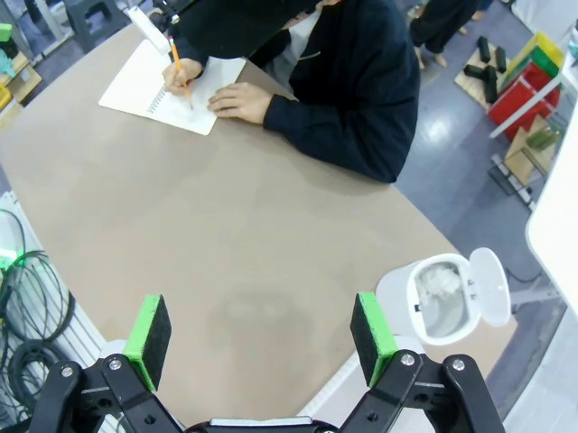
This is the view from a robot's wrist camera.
Query: depth from camera for the point at (442,165)
(A) 338.2 centimeters (B) 84.6 centimeters (C) 169.1 centimeters (D) 42.3 centimeters
Result: C
Query: Is the crumpled paper seen at (440,287) less than 100 centimeters away from where the picture was taken?
(A) Yes (B) No
Result: A
Query: How distant is the crumpled paper seen at (440,287) from the notebook seen at (144,90)?
(A) 153.4 centimeters (B) 32.0 centimeters (C) 70.0 centimeters (D) 335.9 centimeters
Result: C
Query: Looking at this photo, what's the depth of the point at (534,172)?
(A) 240.5 centimeters (B) 157.0 centimeters (C) 102.5 centimeters (D) 368.2 centimeters
Result: B
Query: What depth would a depth sensor at the camera report for the notebook seen at (144,90)?
(A) 131.0 centimeters (B) 569.0 centimeters (C) 62.8 centimeters (D) 273.0 centimeters
Result: C
